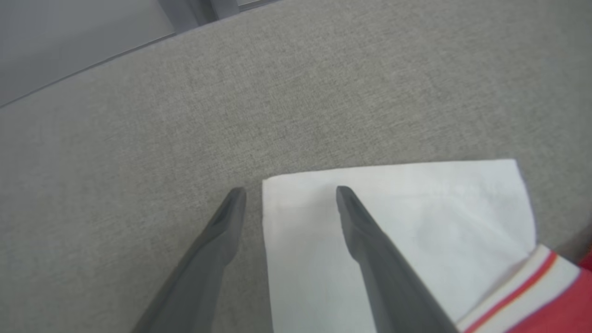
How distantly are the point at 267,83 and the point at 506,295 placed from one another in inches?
7.54

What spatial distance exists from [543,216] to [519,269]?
0.042 metres

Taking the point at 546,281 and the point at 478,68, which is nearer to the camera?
the point at 546,281

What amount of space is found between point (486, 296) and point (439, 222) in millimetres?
48

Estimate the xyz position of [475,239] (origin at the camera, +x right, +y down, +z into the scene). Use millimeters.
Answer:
(104, 36, 128)

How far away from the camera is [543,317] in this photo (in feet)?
0.386

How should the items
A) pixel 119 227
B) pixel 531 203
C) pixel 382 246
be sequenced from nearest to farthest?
1. pixel 382 246
2. pixel 119 227
3. pixel 531 203

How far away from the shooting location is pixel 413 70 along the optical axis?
0.148 m

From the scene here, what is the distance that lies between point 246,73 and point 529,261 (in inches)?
8.26

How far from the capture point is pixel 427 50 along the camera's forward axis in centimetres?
15.1

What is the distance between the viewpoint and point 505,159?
0.143 m

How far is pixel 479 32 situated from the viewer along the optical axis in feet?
0.519

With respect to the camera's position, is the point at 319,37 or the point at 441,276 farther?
the point at 319,37

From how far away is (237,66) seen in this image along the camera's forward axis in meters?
0.151

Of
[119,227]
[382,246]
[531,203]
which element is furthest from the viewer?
[531,203]

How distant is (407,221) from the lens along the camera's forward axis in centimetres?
13.0

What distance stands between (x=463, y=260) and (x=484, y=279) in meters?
0.016

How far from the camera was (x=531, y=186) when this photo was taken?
14.0 cm

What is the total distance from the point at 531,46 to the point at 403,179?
0.152m

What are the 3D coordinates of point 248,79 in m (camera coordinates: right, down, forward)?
(-0.032, -0.066, 0.150)

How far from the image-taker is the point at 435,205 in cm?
13.1

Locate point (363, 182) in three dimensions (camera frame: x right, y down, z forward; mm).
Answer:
(38, 2, 130)

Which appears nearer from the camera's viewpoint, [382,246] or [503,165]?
[382,246]
